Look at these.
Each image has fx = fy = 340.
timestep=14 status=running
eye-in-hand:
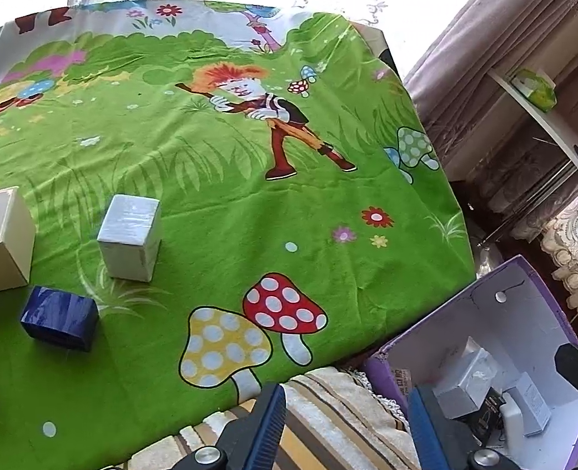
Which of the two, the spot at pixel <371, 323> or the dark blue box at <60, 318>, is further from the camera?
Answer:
the spot at pixel <371, 323>
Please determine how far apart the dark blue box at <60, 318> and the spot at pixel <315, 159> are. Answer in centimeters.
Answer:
around 29.2 cm
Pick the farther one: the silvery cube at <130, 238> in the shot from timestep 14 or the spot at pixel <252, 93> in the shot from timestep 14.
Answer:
the spot at pixel <252, 93> in the shot from timestep 14
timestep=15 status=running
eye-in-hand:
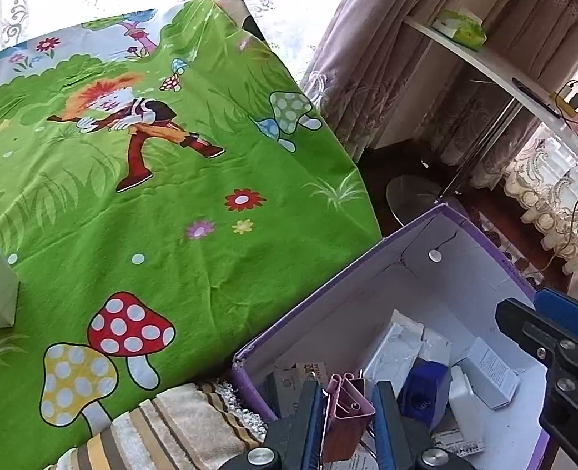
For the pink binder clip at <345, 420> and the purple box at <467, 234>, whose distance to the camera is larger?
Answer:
the purple box
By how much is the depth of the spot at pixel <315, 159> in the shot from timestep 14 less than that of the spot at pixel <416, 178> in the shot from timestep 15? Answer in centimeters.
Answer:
111.9 cm
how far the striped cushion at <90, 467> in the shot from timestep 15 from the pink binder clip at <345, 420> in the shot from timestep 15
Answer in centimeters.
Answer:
around 13.3 cm
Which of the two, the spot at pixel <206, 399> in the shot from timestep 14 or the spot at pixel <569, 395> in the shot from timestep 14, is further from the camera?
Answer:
the spot at pixel <569, 395> in the shot from timestep 14
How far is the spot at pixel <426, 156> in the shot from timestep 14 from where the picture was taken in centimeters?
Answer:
around 39.3 cm
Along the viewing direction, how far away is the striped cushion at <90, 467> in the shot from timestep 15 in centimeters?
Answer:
around 11.9 cm
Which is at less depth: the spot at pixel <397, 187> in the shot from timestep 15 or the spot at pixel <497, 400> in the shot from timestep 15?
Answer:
the spot at pixel <497, 400> in the shot from timestep 15
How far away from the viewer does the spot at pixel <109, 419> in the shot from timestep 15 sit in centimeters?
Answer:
around 17.0 cm
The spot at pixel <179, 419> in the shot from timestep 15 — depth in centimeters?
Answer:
around 16.0 cm
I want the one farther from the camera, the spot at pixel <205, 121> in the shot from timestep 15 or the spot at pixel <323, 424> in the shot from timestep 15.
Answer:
the spot at pixel <205, 121> in the shot from timestep 15
